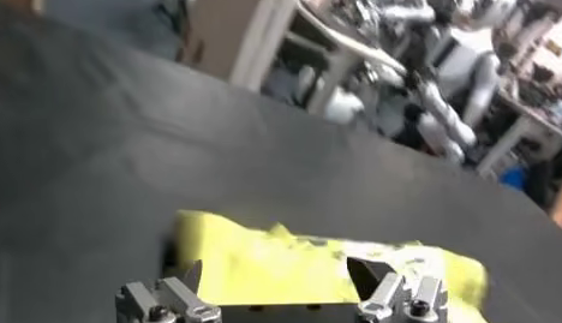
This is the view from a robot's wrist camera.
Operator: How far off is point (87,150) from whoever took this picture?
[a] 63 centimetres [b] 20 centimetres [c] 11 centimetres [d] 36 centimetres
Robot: d
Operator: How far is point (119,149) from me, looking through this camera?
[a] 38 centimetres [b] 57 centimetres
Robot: a
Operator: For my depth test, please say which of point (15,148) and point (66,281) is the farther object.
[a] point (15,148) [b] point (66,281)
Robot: a
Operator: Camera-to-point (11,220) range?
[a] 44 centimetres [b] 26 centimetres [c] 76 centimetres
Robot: b
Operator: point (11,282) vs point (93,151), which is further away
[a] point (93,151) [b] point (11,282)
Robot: a
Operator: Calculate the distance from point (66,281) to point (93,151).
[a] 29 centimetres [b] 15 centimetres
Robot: b
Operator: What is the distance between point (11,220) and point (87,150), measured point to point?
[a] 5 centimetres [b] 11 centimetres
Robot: b
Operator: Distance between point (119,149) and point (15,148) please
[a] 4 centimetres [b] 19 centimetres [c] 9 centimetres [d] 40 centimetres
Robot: c
